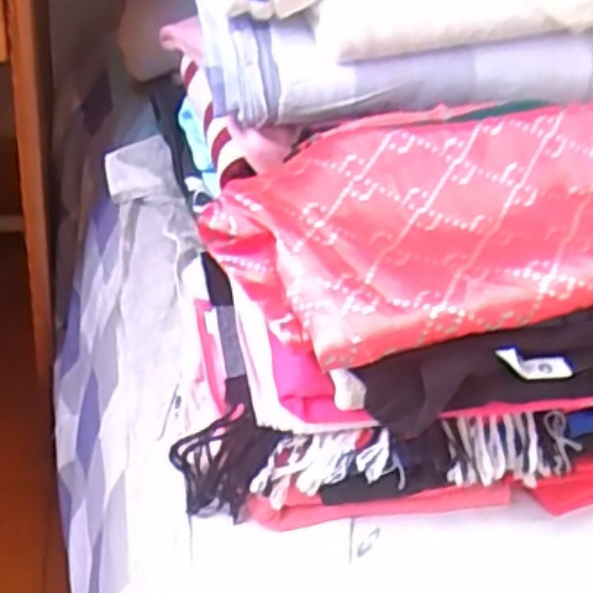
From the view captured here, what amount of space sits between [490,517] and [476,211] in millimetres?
202

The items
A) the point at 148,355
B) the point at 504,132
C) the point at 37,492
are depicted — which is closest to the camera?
the point at 504,132

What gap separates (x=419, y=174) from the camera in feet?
1.805

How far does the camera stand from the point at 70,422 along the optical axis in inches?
36.80

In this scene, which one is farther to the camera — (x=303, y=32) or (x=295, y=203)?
(x=303, y=32)

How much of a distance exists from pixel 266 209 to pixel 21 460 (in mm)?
665

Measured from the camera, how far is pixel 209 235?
1.806 ft

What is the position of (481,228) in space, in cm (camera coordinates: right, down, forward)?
(11.5, -4.2, 53.7)

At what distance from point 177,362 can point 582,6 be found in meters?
0.398

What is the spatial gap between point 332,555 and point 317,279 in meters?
0.178

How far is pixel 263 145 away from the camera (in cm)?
64.5

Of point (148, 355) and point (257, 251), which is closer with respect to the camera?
point (257, 251)

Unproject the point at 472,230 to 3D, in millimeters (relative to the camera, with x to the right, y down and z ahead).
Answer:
(109, -41, 537)

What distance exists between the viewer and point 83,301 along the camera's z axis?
3.078 ft

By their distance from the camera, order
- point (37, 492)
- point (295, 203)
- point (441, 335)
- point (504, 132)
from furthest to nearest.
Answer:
1. point (37, 492)
2. point (504, 132)
3. point (295, 203)
4. point (441, 335)

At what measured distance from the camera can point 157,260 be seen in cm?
77.7

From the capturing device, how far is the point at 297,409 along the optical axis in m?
0.512

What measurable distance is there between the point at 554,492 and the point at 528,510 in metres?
0.028

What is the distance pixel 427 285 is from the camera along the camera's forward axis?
492 mm

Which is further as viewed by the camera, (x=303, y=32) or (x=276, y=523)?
(x=303, y=32)

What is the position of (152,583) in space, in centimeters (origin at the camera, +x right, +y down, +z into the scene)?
(-9.8, 19.6, 56.4)

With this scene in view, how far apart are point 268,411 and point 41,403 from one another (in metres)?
0.607

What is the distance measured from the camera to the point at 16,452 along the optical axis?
3.407ft
